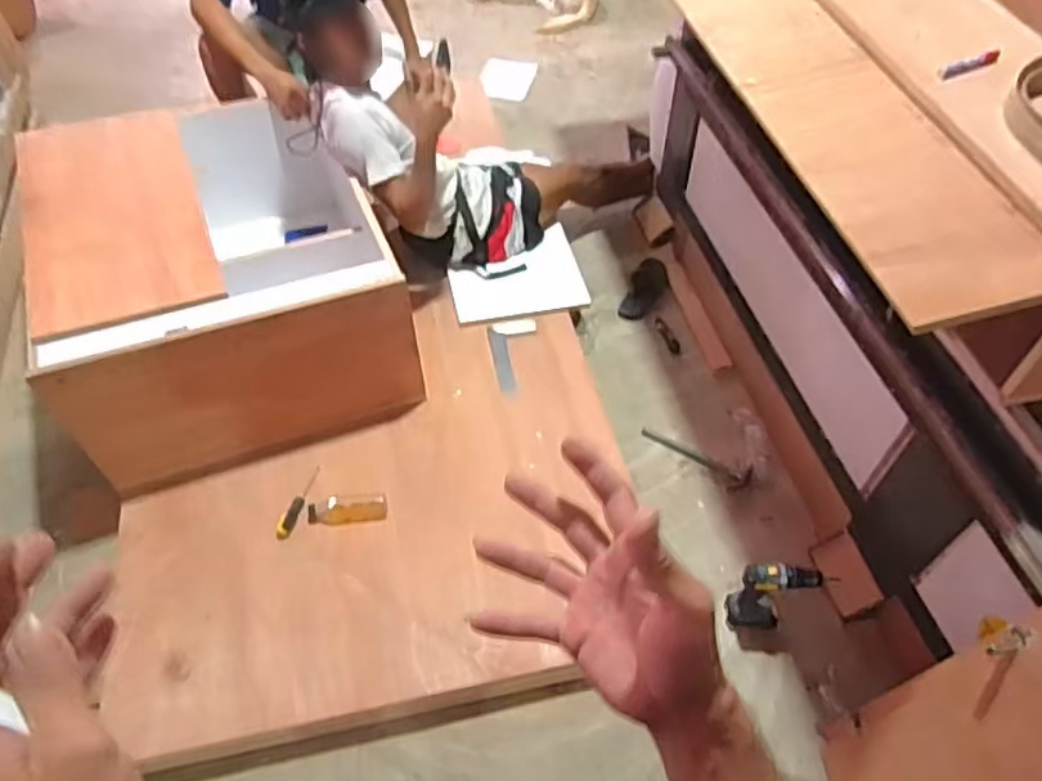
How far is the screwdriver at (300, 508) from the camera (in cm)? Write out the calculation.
Opposite edges: (320, 473), (275, 538)
Physical size across the line of sight ≈ 19.4 cm
Apparent size = √((320 - 275)² + (538 - 473)²) = 79 px
Focal length ≈ 720 px
Depth = focal length × physical size / apparent size = 720 × 19.4 / 79 = 176.8 cm
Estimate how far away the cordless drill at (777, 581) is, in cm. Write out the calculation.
Opposite edges: (728, 626), (822, 574)
Physical size across the line of sight ≈ 24.6 cm
Apparent size = √((822 - 728)² + (626 - 574)²) = 107 px
Depth = focal length × physical size / apparent size = 720 × 24.6 / 107 = 165.5 cm
